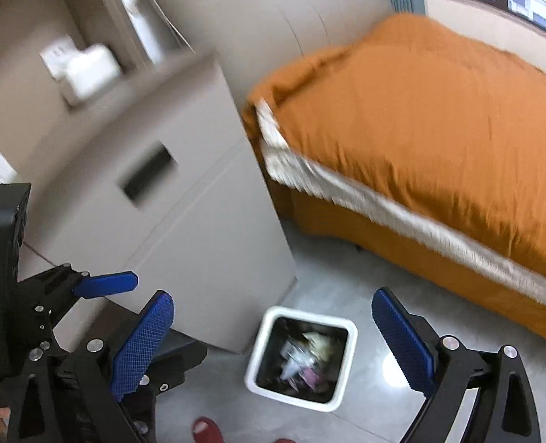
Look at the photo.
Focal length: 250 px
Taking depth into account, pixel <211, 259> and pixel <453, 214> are 48 cm apart.
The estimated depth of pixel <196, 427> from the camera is 60 cm.
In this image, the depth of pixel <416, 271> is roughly 65 cm.
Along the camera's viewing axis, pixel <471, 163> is 40 cm out.
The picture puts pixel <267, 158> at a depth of 59 cm.
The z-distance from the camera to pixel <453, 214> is 40 cm.
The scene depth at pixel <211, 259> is 43 cm.
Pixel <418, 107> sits 52 cm from the camera.
